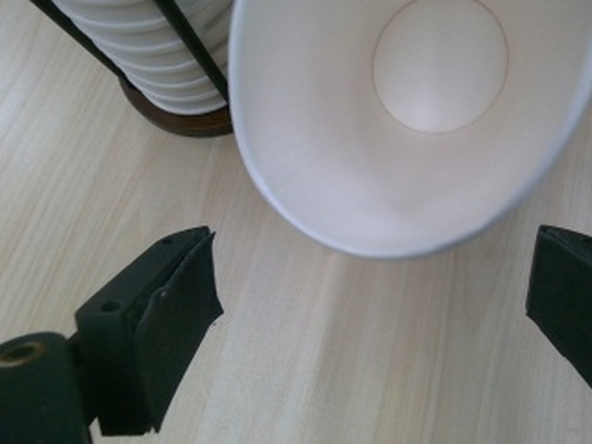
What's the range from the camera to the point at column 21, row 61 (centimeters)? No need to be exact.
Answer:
27 cm
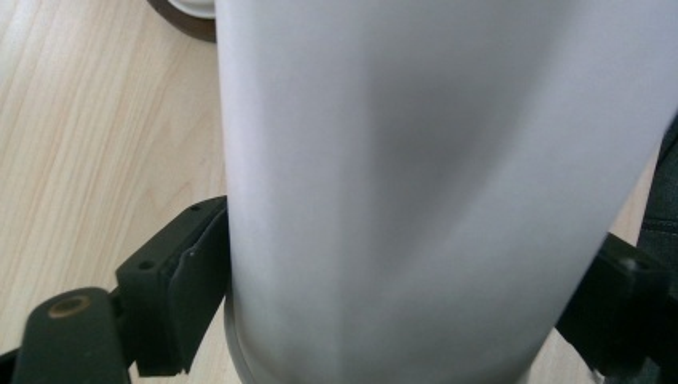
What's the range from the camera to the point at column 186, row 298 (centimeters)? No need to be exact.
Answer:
7 cm
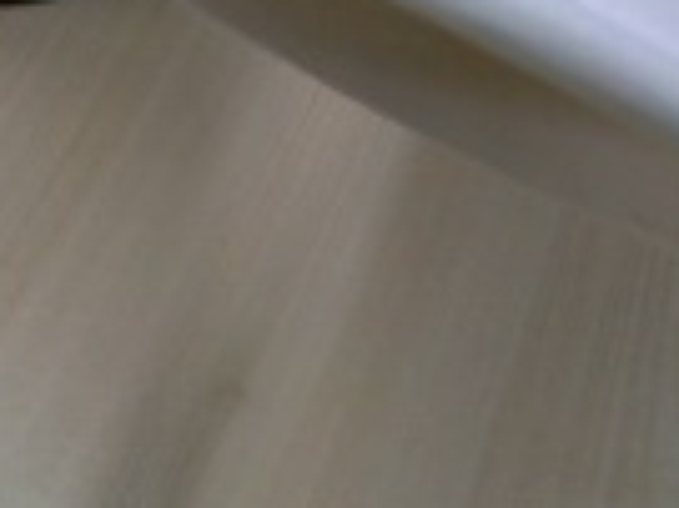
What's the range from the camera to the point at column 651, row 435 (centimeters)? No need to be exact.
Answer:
19 cm
